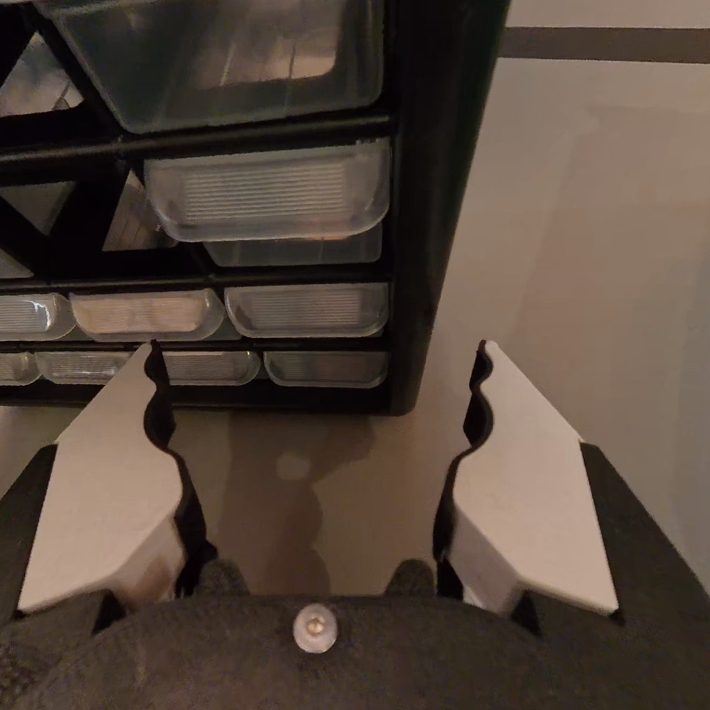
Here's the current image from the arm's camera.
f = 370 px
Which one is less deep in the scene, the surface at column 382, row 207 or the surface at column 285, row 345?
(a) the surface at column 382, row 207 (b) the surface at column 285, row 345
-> a
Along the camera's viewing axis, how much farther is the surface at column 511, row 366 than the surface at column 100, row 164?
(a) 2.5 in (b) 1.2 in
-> b
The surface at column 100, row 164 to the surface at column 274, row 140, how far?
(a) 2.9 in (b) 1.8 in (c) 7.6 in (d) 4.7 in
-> b
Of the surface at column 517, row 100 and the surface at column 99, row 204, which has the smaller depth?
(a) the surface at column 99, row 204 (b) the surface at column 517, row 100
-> a
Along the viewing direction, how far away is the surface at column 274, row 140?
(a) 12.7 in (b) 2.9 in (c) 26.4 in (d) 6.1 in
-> b
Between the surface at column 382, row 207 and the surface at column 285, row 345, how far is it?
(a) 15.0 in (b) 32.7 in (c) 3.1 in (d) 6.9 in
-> c
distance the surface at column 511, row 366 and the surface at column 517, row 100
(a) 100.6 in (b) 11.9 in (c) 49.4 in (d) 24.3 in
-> b
